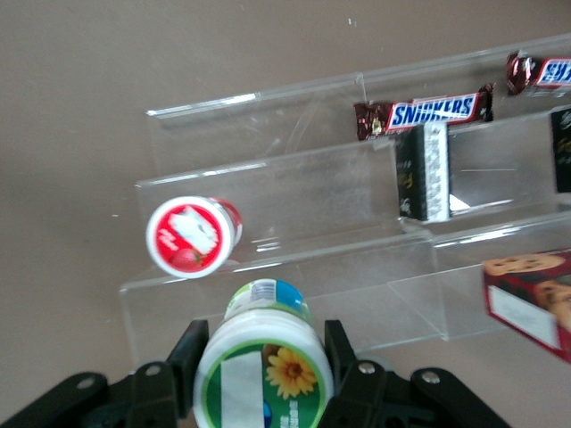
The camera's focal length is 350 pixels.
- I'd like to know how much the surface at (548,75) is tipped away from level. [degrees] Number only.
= 10
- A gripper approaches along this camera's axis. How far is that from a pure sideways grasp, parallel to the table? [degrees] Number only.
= 88
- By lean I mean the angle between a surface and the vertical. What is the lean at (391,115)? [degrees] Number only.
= 71
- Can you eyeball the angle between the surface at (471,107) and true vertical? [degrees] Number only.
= 85
